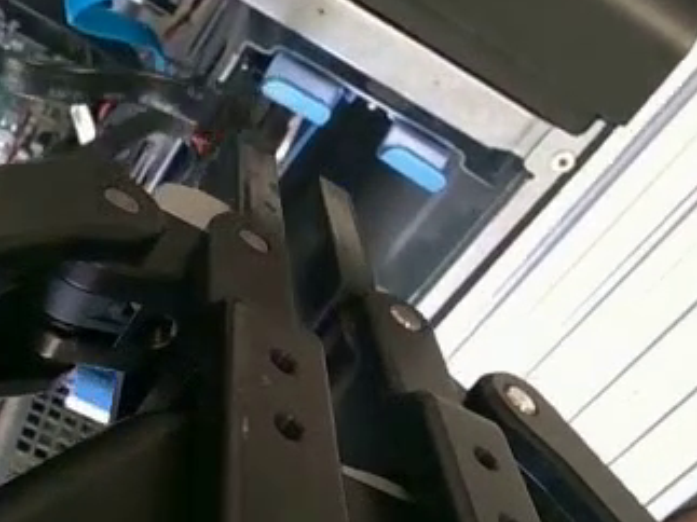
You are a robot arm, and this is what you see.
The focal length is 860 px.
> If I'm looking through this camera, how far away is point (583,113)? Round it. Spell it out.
Eighteen centimetres
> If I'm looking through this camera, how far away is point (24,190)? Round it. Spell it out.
Ten centimetres
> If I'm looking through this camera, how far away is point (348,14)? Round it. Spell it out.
Seventeen centimetres
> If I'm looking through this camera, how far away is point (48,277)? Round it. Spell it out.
Ten centimetres
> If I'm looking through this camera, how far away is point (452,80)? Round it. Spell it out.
Eighteen centimetres
